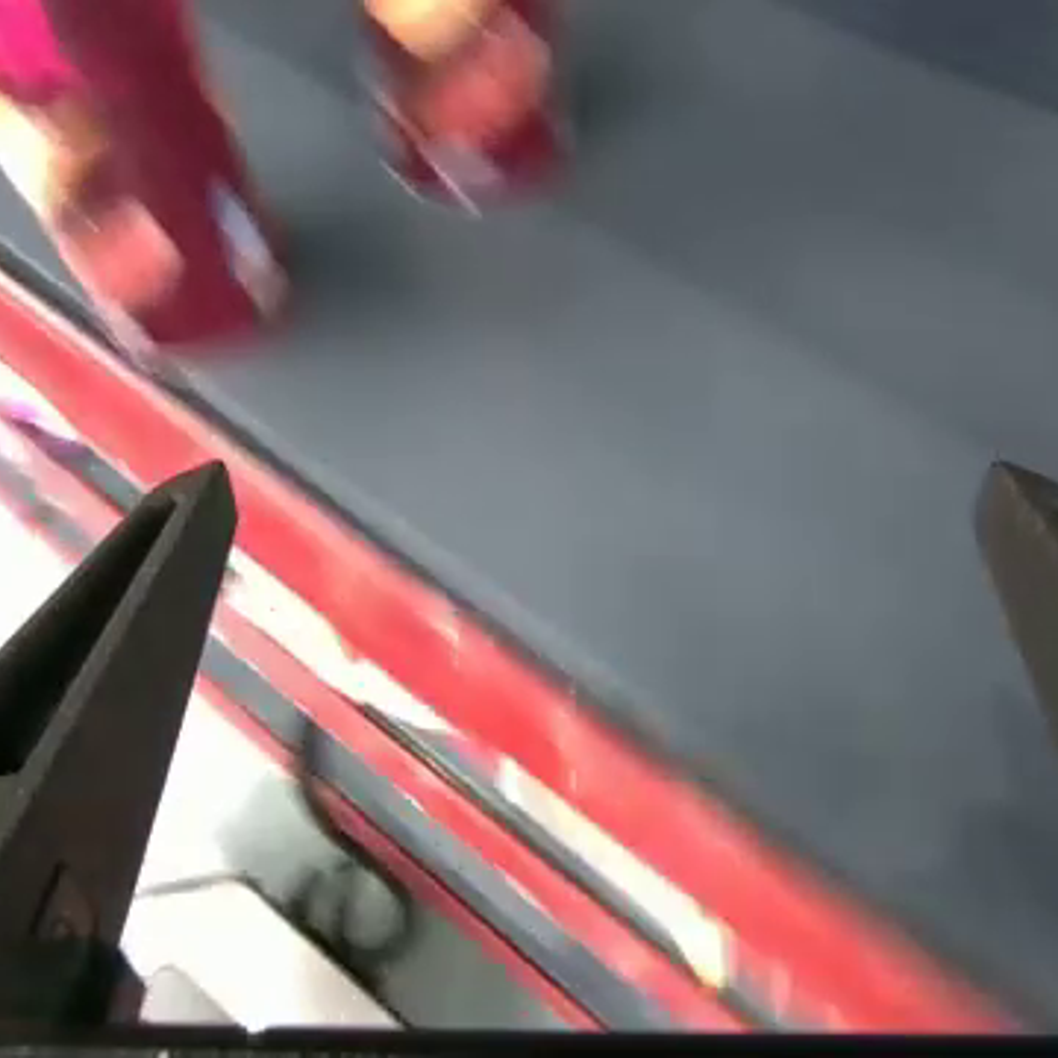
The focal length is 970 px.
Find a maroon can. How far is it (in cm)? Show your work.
Pixel: (465, 74)
Edges: (378, 108), (560, 95)
Size in pixels = √((560 - 378)² + (108 - 95)²) = 182 px
Actual size ≈ 6.2 cm
Depth = focal length · actual size / size in pixels = 970 · 6.2 / 182 = 33.0 cm
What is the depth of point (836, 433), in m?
0.287
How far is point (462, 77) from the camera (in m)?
0.311
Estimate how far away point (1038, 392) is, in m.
0.294
